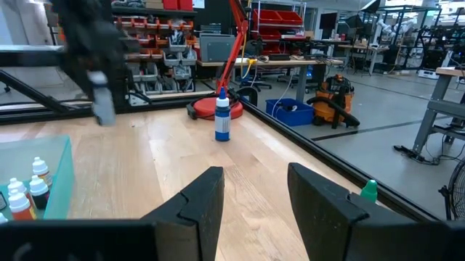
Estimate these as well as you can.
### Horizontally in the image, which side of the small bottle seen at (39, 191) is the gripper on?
right

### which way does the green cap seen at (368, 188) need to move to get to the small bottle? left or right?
left

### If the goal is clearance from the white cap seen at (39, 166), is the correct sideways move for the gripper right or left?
right

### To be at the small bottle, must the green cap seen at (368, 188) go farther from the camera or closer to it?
farther

